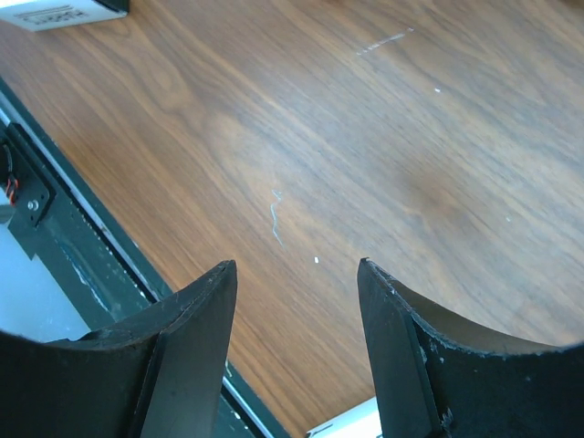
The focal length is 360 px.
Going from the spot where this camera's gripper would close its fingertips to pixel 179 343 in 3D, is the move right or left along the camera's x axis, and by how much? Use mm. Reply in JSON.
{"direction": "left", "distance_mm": 25}

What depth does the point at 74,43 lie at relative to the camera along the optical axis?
42.8 centimetres

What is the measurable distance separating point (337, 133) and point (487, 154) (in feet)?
0.396

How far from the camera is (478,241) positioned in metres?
0.279

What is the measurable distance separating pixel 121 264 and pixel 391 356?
1.402 feet

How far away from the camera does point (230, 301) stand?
0.135 metres

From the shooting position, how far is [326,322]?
1.123ft

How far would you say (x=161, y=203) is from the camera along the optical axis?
40.6 centimetres

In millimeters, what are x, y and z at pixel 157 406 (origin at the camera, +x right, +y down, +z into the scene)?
(-27, 34, 67)

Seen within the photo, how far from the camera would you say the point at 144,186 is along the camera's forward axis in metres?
0.413

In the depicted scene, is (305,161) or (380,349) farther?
(305,161)

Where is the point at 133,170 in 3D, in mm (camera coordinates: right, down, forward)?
(-193, -63, 416)

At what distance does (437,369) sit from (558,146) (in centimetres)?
25.7

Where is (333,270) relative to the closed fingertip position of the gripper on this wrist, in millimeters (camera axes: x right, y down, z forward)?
(33, 24, 183)

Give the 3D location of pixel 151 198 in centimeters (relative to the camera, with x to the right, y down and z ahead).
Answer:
(-17.0, -3.0, 41.1)

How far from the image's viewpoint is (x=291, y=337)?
36.0cm

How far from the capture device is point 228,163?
1.188ft

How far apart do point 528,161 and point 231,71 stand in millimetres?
269

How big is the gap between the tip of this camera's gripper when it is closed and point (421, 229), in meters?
0.179

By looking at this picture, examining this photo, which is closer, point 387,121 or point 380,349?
point 380,349

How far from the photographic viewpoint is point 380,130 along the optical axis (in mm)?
298

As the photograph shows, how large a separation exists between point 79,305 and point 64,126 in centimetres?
23.6

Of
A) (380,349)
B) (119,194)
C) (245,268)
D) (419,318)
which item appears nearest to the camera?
(419,318)

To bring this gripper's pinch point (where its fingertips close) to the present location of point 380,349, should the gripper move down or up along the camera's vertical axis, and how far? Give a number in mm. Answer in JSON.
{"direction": "down", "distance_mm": 19}

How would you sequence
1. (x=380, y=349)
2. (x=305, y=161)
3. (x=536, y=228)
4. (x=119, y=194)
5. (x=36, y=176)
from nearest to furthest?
(x=380, y=349), (x=536, y=228), (x=305, y=161), (x=119, y=194), (x=36, y=176)

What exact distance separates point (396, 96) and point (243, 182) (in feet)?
0.535

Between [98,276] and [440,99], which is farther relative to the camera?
[98,276]
